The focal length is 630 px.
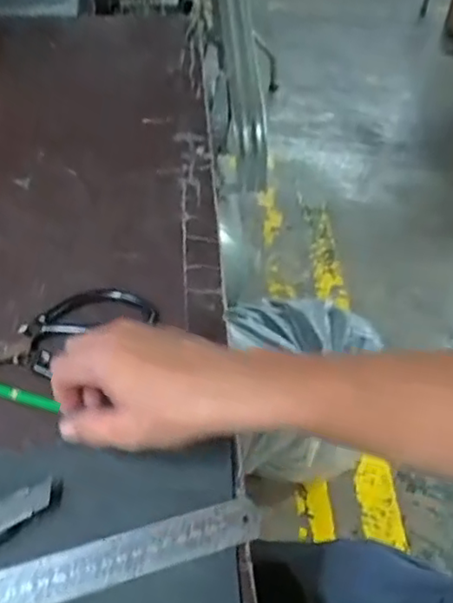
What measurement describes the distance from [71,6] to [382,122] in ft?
5.470

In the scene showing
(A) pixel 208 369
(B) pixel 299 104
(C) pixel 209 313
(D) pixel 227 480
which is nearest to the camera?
(A) pixel 208 369

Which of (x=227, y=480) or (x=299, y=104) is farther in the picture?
(x=299, y=104)

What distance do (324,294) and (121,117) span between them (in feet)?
3.482

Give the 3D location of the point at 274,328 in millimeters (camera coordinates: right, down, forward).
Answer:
(109, 67, 1421)

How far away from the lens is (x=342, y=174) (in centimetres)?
225.9

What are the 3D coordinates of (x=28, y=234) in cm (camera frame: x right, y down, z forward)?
(-19.8, -6.4, 64.6)

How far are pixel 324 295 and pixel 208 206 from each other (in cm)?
115.2

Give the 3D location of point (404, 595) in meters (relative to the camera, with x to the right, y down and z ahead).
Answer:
(0.140, 0.232, 0.469)

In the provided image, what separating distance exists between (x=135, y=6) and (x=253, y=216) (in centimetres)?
68.0

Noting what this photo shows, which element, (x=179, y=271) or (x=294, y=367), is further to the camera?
(x=179, y=271)

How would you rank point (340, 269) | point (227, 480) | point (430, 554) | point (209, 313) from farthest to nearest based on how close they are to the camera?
1. point (340, 269)
2. point (430, 554)
3. point (209, 313)
4. point (227, 480)

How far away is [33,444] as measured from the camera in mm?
449

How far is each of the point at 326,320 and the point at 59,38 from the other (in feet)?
2.585

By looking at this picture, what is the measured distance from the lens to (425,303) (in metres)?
1.731

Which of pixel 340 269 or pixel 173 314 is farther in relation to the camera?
pixel 340 269

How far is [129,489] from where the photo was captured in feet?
1.431

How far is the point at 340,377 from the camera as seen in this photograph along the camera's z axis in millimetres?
385

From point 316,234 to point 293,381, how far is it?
65.08 inches

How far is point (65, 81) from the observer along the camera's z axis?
937 mm

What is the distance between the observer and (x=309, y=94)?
264.5 cm

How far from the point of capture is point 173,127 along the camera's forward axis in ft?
2.622

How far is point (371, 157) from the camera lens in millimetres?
2405
